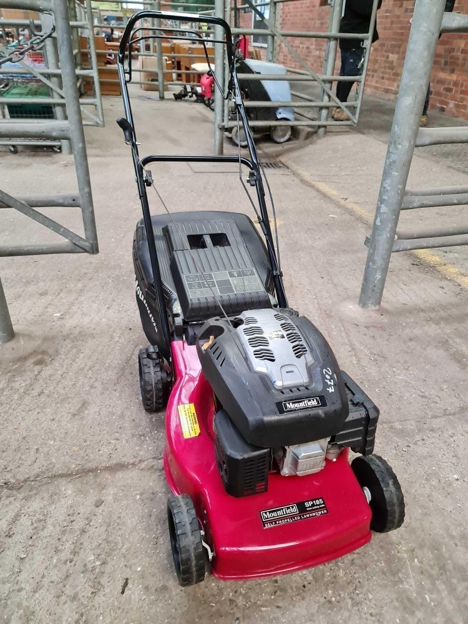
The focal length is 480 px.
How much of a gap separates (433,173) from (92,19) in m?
5.09

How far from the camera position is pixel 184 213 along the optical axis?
88.4 inches

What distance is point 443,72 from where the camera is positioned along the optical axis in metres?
6.52

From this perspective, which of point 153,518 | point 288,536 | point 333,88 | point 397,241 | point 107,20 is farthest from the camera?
point 107,20

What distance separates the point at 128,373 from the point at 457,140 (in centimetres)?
191

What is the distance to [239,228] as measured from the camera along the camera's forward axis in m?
2.14

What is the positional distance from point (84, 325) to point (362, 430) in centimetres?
167

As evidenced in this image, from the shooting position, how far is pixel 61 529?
1.50 m

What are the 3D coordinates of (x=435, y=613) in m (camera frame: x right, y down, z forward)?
(0.55, 0.82, 1.32)

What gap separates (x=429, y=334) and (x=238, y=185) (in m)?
2.73

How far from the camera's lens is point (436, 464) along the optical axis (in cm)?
177

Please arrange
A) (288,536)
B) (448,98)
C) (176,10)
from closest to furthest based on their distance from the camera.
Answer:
(288,536), (448,98), (176,10)

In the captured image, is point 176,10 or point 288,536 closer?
point 288,536

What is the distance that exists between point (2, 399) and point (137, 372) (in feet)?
1.84

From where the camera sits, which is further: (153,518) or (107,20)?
(107,20)

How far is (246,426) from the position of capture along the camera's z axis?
1.12 m

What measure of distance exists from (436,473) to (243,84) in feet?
17.1

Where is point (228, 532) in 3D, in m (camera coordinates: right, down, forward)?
(-0.01, 0.57, 1.25)

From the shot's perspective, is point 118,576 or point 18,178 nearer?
point 118,576

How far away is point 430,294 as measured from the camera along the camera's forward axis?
291 centimetres

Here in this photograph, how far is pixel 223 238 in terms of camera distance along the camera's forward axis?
2090 millimetres

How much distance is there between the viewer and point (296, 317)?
1443mm

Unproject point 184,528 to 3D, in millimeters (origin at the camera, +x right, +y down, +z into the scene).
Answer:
(-128, 561, 1249)
